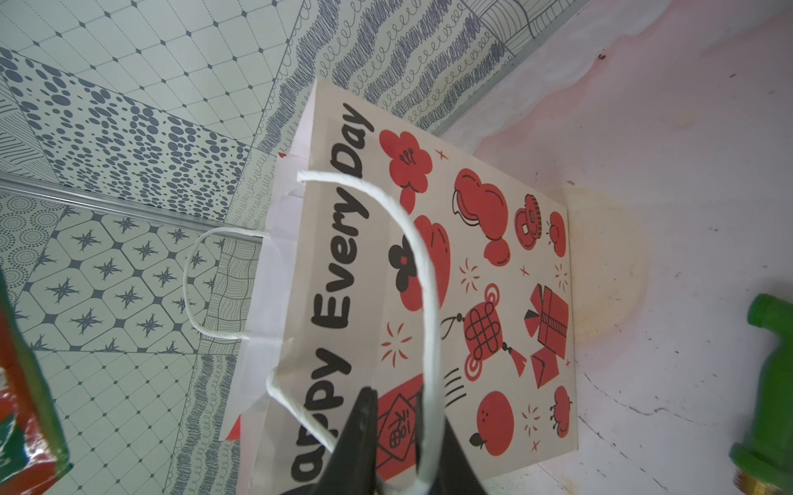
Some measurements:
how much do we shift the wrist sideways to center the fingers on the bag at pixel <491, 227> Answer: Right: 0.073 m
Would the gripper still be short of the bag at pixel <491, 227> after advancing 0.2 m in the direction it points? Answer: No
